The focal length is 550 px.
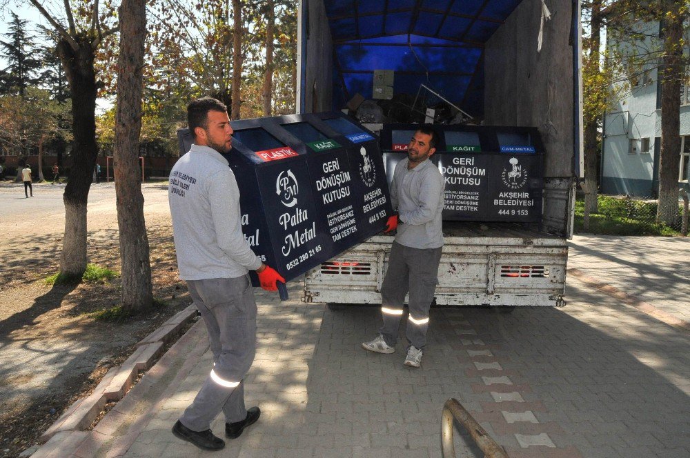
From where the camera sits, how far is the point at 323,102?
7.35 meters

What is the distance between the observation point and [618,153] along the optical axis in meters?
27.7

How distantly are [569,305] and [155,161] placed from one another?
181 ft

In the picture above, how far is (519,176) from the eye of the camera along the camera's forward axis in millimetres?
5551

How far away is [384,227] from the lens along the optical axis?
4.90 metres

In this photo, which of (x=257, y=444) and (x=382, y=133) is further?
(x=382, y=133)

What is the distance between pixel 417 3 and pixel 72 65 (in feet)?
17.2

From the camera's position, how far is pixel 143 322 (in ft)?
21.1

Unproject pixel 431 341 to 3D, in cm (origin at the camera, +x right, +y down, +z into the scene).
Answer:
(89, 115, 564)

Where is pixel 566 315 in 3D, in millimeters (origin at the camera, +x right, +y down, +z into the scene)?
(2685, 1051, 6691)

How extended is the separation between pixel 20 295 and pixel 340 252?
5861 millimetres

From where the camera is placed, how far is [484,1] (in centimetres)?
697

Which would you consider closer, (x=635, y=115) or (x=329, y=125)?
(x=329, y=125)

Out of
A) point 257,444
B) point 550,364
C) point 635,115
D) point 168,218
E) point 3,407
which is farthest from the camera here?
point 635,115

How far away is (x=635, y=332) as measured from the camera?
6.08 metres

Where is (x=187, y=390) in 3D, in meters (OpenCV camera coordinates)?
(-1.24, 1.28, 4.35)

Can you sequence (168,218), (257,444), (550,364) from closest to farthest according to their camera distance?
(257,444) → (550,364) → (168,218)

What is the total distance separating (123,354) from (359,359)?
2.32m

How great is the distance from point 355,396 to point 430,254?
52.1 inches

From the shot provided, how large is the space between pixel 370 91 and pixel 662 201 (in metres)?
9.37

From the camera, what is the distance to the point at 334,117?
192 inches

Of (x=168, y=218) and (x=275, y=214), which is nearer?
(x=275, y=214)

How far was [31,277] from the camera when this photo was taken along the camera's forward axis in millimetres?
9031
